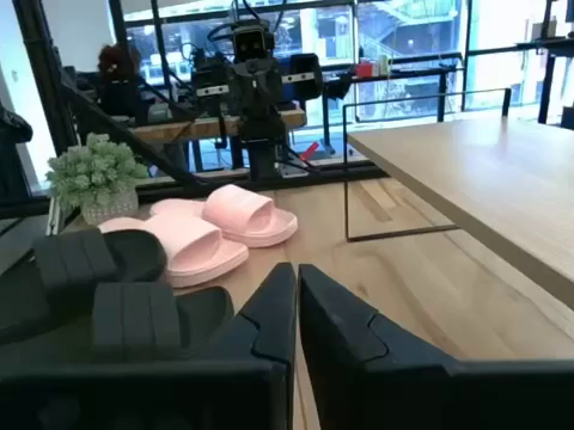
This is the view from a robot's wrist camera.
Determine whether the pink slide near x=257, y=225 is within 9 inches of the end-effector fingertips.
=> no
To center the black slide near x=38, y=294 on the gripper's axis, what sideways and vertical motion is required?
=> Correction is 10 inches left and 7 inches down.
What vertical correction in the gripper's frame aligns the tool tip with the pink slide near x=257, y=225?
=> It's 6 inches down in the gripper's frame.
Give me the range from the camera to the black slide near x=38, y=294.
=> Maybe 16 inches.
